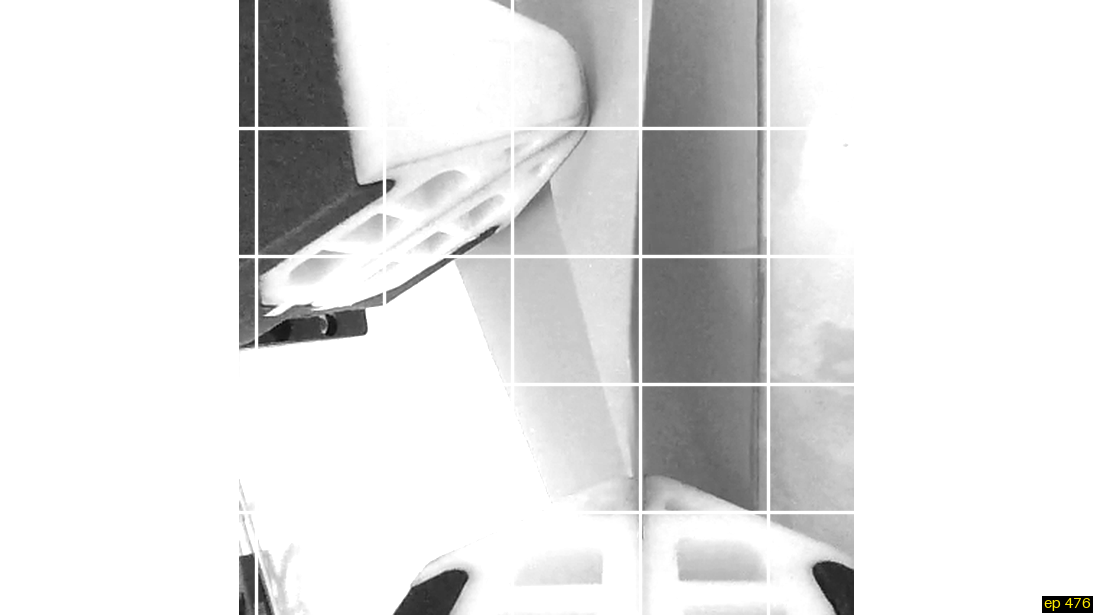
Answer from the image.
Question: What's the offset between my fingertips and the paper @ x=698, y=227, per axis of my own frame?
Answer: 0.009 m to the right; 0.042 m up; 0.019 m forward

